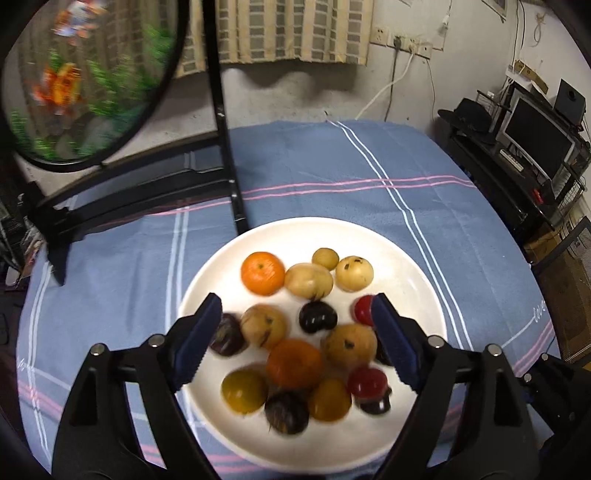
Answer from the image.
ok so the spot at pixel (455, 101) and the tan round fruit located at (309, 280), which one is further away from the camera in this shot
The spot at pixel (455, 101).

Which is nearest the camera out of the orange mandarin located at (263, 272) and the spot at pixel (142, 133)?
The orange mandarin located at (263, 272).

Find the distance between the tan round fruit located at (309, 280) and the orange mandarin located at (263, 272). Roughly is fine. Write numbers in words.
Four centimetres.

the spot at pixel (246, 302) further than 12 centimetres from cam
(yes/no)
Yes.

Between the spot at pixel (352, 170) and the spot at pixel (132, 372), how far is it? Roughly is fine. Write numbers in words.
Thirty-five centimetres.

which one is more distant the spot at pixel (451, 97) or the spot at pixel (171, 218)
The spot at pixel (451, 97).

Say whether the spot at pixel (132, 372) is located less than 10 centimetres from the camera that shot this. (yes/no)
Yes.

